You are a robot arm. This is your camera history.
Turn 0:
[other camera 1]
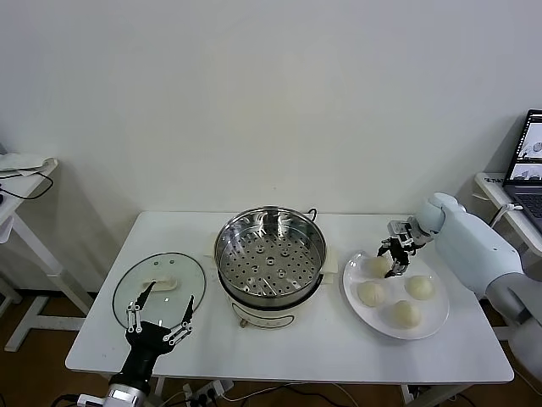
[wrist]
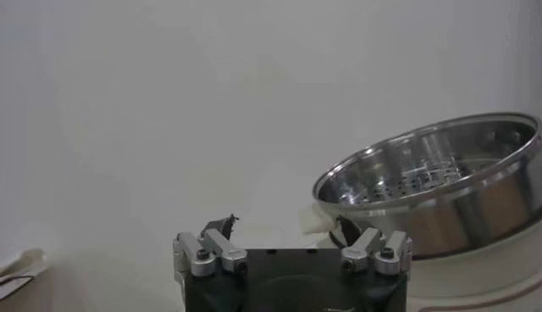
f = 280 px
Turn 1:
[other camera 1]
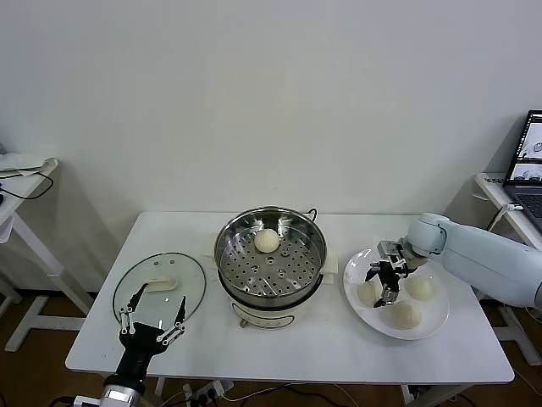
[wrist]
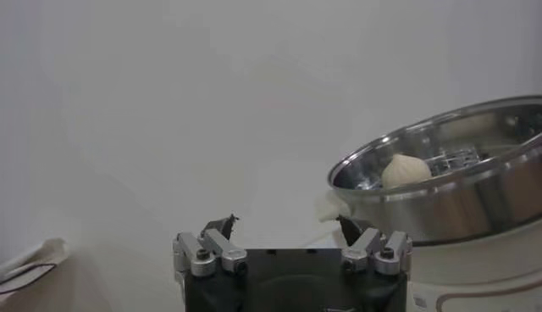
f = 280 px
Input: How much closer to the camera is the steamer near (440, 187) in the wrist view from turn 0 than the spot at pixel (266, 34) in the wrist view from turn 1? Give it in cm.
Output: 37.6 cm
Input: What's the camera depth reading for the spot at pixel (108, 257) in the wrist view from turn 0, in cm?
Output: 66.0 cm
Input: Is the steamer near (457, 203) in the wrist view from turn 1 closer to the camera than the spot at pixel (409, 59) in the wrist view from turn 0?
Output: yep
